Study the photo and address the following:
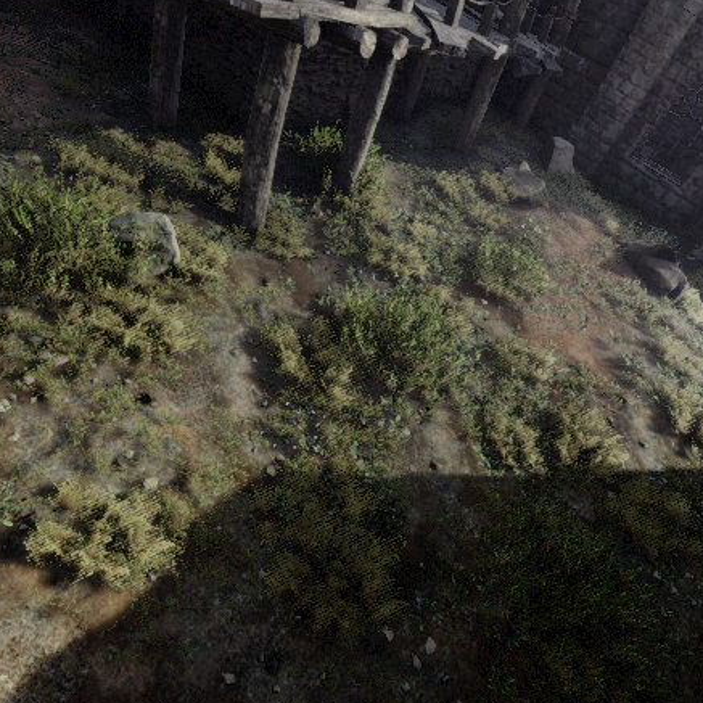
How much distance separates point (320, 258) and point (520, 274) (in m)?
3.45

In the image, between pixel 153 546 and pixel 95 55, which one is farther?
pixel 95 55

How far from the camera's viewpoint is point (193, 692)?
3541 mm

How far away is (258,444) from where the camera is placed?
208 inches

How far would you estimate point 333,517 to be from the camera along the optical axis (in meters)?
4.92

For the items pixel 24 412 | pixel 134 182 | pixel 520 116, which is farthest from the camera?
pixel 520 116

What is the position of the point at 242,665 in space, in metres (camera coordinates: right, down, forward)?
(-0.80, 2.31, 3.82)

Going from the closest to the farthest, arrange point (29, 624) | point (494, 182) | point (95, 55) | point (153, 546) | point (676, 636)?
point (29, 624)
point (153, 546)
point (676, 636)
point (95, 55)
point (494, 182)

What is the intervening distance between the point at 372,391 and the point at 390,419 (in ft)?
1.41

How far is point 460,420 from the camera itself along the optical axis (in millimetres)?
6265

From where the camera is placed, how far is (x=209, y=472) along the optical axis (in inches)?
185

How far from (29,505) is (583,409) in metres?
6.46

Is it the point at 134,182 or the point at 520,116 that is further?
the point at 520,116

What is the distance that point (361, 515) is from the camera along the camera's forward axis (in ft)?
16.1

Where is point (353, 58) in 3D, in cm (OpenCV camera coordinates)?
(6, -610, 1074)

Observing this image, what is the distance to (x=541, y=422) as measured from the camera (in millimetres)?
6790

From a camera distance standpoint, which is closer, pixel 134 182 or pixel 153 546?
pixel 153 546

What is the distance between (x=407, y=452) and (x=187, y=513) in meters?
2.54

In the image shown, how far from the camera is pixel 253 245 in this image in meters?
7.56

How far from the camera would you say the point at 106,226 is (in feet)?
18.0

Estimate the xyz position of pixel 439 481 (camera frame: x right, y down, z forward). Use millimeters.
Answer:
(984, 1433, 5620)

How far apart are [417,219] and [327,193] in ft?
5.71

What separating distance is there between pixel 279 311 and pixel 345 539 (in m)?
3.08
